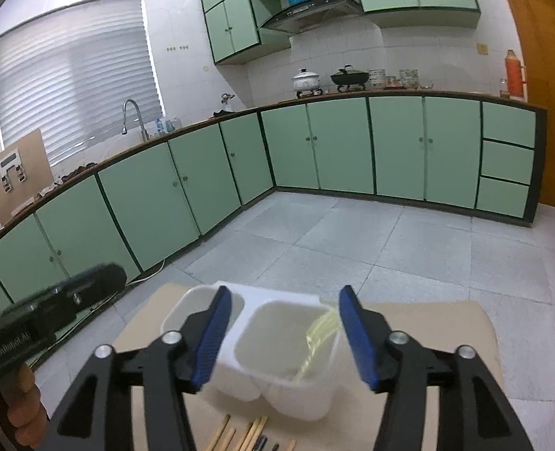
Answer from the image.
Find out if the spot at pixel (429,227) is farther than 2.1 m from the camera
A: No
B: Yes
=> A: No
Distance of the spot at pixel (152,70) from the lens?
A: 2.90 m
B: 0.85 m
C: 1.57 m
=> C: 1.57 m
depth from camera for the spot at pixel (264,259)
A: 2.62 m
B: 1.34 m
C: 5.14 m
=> B: 1.34 m
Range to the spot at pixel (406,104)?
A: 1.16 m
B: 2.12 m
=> A: 1.16 m
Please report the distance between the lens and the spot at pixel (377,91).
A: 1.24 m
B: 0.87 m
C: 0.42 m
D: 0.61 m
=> A: 1.24 m
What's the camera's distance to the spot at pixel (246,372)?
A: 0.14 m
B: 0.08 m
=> A: 0.14 m
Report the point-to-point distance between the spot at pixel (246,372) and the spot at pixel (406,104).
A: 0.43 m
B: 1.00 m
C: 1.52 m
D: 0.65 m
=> C: 1.52 m
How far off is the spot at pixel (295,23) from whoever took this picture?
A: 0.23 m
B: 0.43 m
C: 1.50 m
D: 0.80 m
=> C: 1.50 m
